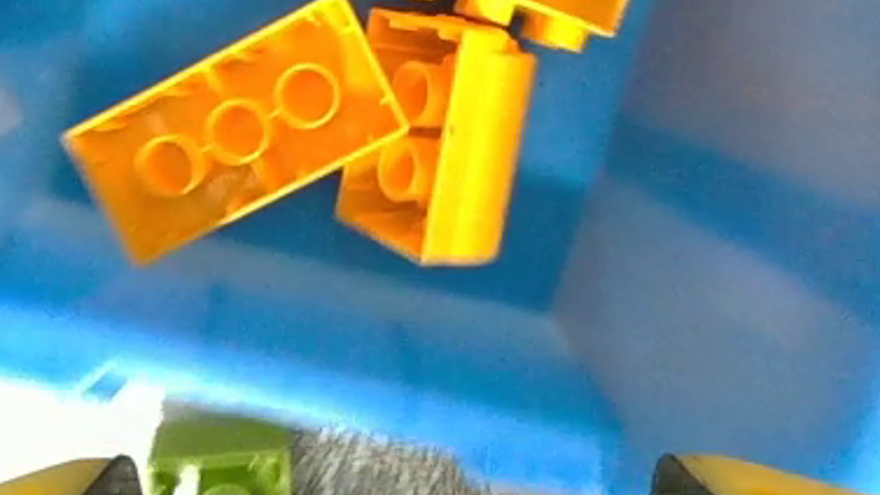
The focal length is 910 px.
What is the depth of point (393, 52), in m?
0.19
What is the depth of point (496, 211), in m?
0.19
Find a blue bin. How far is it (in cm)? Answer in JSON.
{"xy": [783, 187], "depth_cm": 15.2}
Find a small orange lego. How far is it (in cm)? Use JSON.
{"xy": [290, 101], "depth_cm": 18.8}
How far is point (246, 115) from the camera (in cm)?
18.8
